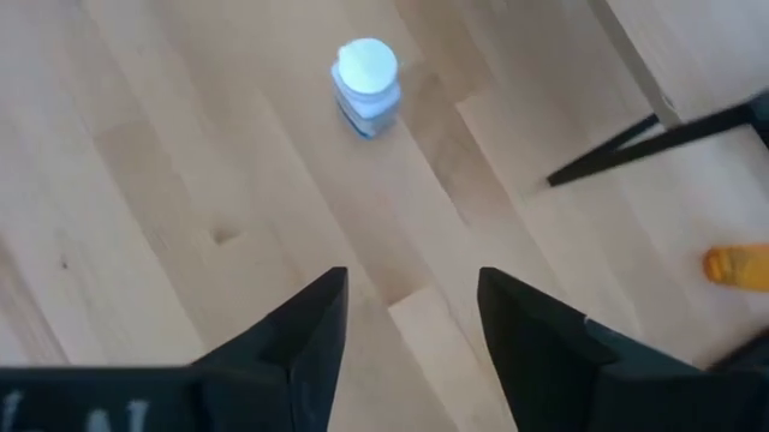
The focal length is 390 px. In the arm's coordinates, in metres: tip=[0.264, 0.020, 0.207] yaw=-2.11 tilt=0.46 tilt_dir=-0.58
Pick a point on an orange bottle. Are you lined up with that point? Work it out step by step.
Orange bottle: at (735, 264)
Where the gripper would land: (390, 261)
Error right in the picture ~ 0.287 m
Error up in the picture ~ -0.002 m
Picture right, in the arm's axes = (cos(yaw), sin(yaw)) = (cos(-2.11), sin(-2.11)) = (-0.513, -0.858)
Picture up, in the arm's axes = (-sin(yaw), cos(yaw)) = (0.858, -0.513)
Move = error right * picture right + error up * picture up = 0.287 * (-0.513, -0.858) + (-0.002) * (0.858, -0.513) = (-0.149, -0.245) m
Target = tip + move = (0.264, 0.020) + (-0.149, -0.245) = (0.115, -0.225) m
Distance to move = sqrt((-0.149)**2 + (-0.245)**2) = 0.287 m
Lined up (within 0.02 m)? 0.287 >= 0.02, so no
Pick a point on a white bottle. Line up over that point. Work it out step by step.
White bottle: at (364, 70)
Where the gripper would land: (390, 261)
Error right in the picture ~ -0.021 m
Error up in the picture ~ 0.126 m
Picture right, in the arm's axes = (cos(yaw), sin(yaw)) = (cos(-2.11), sin(-2.11)) = (-0.513, -0.858)
Picture up, in the arm's axes = (-sin(yaw), cos(yaw)) = (0.858, -0.513)
Move = error right * picture right + error up * picture up = -0.021 * (-0.513, -0.858) + 0.126 * (0.858, -0.513) = (0.119, -0.047) m
Target = tip + move = (0.264, 0.020) + (0.119, -0.047) = (0.383, -0.027) m
Distance to move = sqrt(0.119**2 + (-0.047)**2) = 0.128 m
Lined up already (within 0.02 m)? 0.128 >= 0.02, so no
